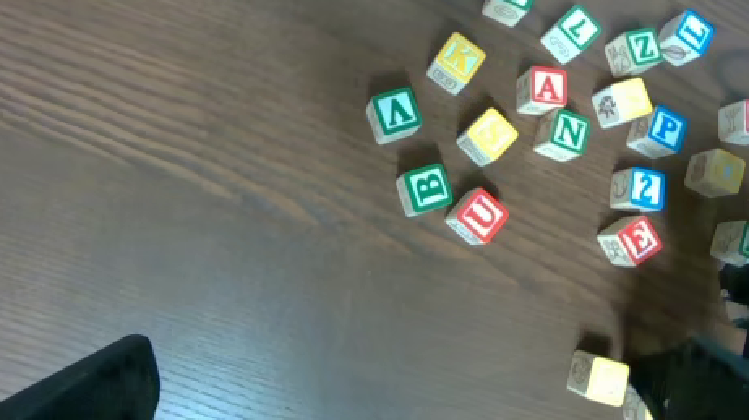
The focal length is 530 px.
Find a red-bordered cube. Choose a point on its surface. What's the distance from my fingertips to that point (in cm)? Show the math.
Where the fingertips would meet: pixel (403, 367), depth ~ 9.5 cm
Red-bordered cube: pixel (479, 214), depth ~ 38.0 cm
Ahead = object depth - fingertip depth = 38.0 - 9.5 = 28.5 cm
Right of the fingertips ~ 5.1 cm
Down from the fingertips ~ -0.9 cm
Straight-line distance = sqrt(ahead**2 + right**2 + down**2) = sqrt(28.5**2 + 5.1**2 + (-0.9)**2) = 29.0 cm
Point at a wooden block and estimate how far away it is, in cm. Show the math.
Position in the image: (454, 67)
Edges: (441, 84), (471, 42)
Size in pixels = sqrt((471 - 441)**2 + (84 - 42)**2) = 52 px
True size ~ 3.9 cm
Distance = focal length * true size / size in pixels = 530 * 3.9 / 52 = 39.8 cm
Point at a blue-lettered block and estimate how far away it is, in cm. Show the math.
Position in the image: (655, 132)
Edges: (647, 156), (670, 109)
Size in pixels = sqrt((670 - 647)**2 + (156 - 109)**2) = 52 px
True size ~ 4.1 cm
Distance = focal length * true size / size in pixels = 530 * 4.1 / 52 = 41.8 cm
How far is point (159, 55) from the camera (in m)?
0.380
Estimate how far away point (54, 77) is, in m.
0.364
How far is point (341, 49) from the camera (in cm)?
40.9
